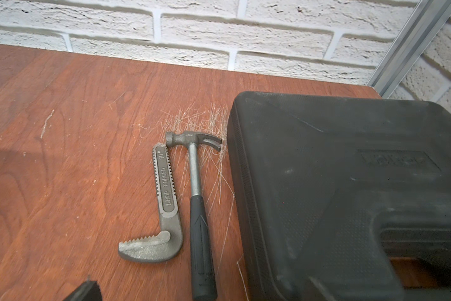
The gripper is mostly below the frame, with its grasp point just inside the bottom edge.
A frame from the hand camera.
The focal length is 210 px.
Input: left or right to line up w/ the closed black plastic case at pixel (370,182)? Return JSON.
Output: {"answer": "right"}
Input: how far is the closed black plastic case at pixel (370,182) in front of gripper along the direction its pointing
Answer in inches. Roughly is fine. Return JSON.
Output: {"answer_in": 3}
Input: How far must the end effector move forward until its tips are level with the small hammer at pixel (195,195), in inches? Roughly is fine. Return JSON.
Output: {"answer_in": 4}
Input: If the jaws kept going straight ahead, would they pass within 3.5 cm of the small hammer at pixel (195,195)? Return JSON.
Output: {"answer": true}
